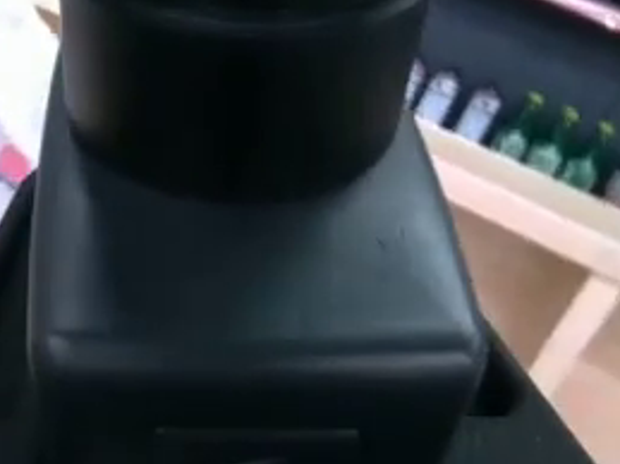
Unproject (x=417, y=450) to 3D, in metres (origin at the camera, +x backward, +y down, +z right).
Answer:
(-0.069, 0.018, 0.008)

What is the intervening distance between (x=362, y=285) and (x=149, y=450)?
0.073ft

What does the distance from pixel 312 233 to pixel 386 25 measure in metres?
0.02

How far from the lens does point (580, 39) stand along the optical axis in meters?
2.04

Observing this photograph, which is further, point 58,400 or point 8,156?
point 8,156

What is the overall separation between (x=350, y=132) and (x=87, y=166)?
24mm

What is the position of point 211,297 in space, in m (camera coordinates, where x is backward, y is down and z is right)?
(-0.063, 0.005, -0.008)

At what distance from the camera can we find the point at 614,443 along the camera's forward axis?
58.0 centimetres

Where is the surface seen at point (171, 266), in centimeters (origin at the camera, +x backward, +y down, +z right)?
(-6.4, 0.3, -1.2)

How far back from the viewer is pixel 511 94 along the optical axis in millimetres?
2024

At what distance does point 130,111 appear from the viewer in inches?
2.56

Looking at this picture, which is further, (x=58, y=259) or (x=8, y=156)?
(x=8, y=156)

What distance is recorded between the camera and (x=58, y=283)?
0.06 meters

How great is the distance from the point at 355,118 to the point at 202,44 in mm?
16

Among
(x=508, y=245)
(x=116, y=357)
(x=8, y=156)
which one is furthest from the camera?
(x=508, y=245)

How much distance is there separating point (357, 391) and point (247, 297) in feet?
0.04

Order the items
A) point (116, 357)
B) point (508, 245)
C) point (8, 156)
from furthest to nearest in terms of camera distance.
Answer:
point (508, 245)
point (8, 156)
point (116, 357)

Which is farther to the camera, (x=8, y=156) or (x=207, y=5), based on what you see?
(x=8, y=156)

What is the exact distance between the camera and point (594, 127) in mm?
1959

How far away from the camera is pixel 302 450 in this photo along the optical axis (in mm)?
66

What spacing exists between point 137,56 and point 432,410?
37 millimetres

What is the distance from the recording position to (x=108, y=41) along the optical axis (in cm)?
6.2

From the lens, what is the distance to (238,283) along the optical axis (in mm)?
64
